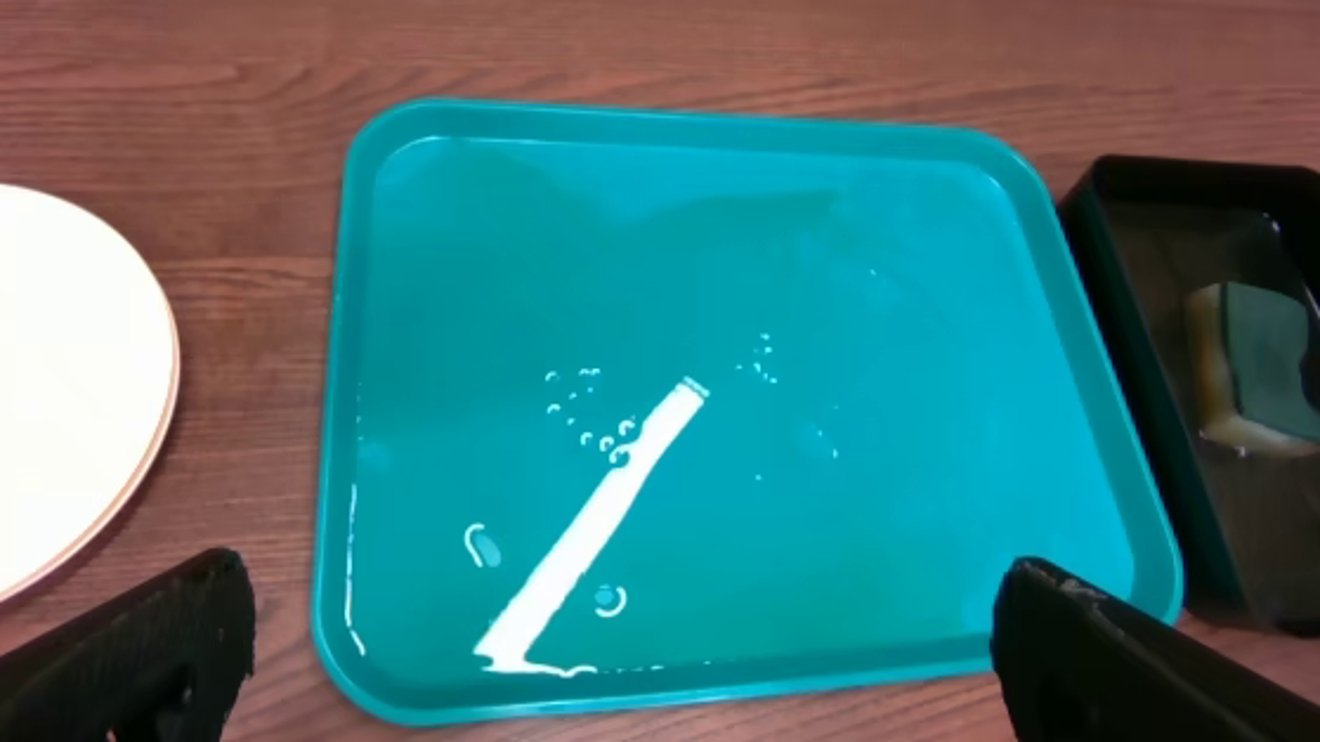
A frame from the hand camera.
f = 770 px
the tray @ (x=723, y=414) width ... 16.0 inches
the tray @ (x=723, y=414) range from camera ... 15.1 inches
